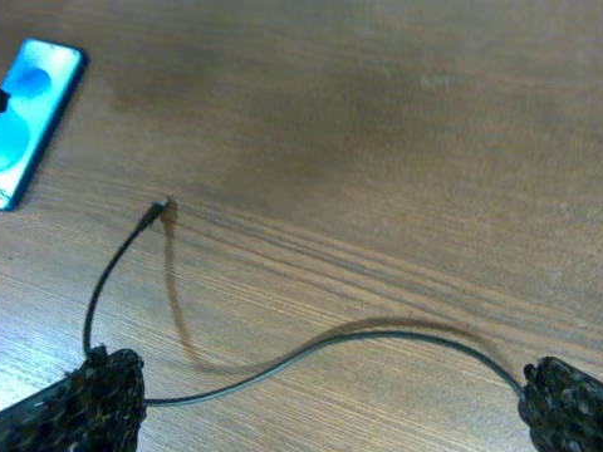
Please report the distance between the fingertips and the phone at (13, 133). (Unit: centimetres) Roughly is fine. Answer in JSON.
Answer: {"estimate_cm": 41}
